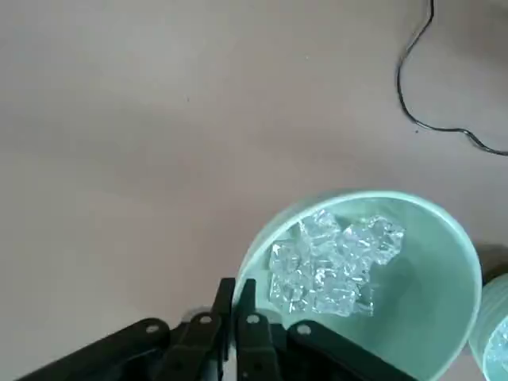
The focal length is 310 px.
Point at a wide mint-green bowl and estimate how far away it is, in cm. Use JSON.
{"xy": [421, 325], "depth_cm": 17.1}
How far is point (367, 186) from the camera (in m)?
0.423
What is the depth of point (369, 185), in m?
0.423
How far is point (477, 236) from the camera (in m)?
0.443
